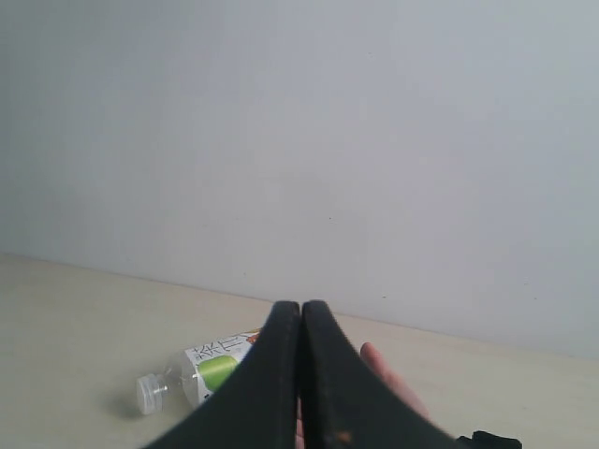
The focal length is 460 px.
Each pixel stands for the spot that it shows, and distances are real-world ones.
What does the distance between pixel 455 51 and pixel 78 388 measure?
2.128 ft

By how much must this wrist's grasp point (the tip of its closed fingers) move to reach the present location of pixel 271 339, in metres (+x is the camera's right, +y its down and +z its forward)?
(-0.005, -0.005, -0.026)

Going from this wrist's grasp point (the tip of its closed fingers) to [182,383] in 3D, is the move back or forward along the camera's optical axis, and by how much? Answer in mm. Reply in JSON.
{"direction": "forward", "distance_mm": 423}

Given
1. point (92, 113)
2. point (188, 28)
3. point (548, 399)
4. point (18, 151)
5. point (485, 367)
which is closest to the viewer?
point (548, 399)

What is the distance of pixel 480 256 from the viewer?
0.674 metres

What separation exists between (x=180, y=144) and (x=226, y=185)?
0.110 m

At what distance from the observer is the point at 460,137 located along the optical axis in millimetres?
639

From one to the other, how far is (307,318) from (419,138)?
1.942 feet

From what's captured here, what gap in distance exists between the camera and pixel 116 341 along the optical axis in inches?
27.22

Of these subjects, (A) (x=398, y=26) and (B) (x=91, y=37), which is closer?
(A) (x=398, y=26)

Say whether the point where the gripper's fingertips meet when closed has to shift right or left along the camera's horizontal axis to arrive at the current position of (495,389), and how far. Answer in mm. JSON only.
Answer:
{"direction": "right", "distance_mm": 253}

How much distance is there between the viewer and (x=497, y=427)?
53.0 cm

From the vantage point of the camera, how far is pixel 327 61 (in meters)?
0.674

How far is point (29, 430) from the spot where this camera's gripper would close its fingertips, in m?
0.536

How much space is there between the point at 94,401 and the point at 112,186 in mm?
435

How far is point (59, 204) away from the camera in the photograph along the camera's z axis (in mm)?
942

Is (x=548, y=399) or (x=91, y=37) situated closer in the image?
(x=548, y=399)

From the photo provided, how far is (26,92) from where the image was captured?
88.9 cm

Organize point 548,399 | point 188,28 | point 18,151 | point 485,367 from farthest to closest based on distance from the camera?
point 18,151, point 188,28, point 485,367, point 548,399

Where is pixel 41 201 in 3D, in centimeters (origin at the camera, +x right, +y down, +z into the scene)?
(-52.7, -1.0, 95.6)

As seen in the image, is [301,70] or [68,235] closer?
[301,70]

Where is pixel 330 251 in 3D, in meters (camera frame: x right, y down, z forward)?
(0.054, 0.073, 0.757)

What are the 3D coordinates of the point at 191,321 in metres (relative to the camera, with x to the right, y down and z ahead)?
(-0.174, 0.187, 0.754)

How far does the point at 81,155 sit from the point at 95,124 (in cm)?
7.4

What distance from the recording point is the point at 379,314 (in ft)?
2.475

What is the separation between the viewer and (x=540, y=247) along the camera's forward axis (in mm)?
642

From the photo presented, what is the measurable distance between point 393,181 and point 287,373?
2.054ft
